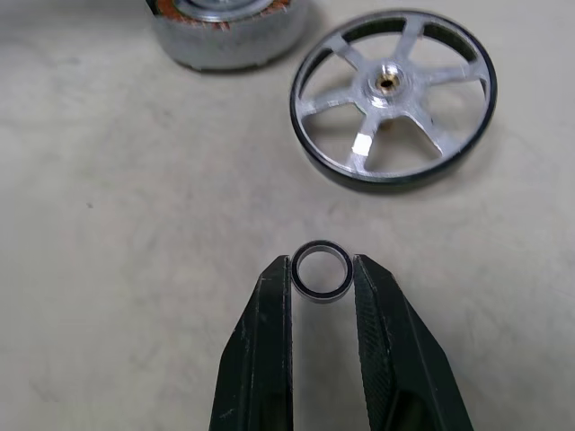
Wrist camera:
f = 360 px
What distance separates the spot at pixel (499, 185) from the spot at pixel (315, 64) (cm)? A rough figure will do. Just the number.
9
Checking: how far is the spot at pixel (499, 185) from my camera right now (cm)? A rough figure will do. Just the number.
14
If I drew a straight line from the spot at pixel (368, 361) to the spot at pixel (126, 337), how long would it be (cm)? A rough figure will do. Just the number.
8
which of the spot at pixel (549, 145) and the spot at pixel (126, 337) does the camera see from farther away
spot at pixel (549, 145)
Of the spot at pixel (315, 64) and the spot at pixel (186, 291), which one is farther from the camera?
spot at pixel (315, 64)
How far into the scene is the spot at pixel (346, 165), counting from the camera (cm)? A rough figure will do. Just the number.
13
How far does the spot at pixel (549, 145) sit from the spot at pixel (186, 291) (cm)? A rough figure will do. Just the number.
16
